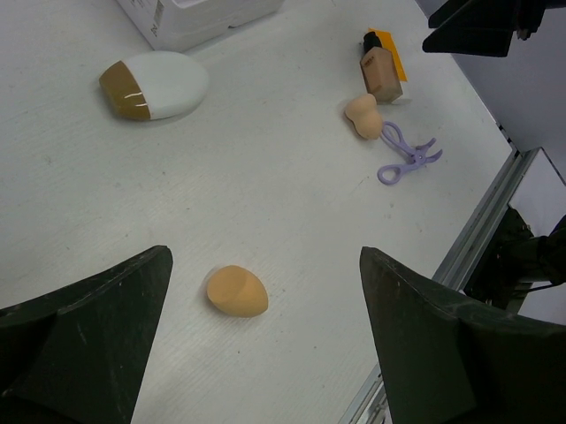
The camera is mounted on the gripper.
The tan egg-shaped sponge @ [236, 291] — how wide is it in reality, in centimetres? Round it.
5 centimetres.
